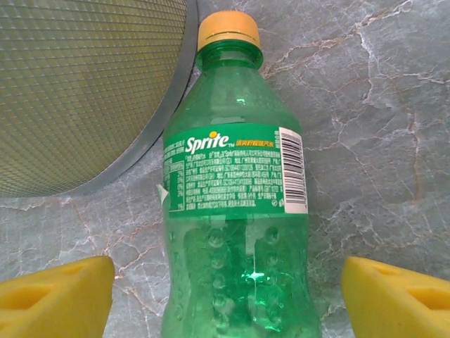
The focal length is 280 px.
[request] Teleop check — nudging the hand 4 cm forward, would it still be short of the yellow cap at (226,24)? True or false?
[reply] true
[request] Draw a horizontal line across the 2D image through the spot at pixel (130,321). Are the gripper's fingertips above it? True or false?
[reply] true
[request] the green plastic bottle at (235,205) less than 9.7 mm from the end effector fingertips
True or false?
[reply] false
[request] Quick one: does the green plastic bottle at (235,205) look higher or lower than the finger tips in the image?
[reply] higher
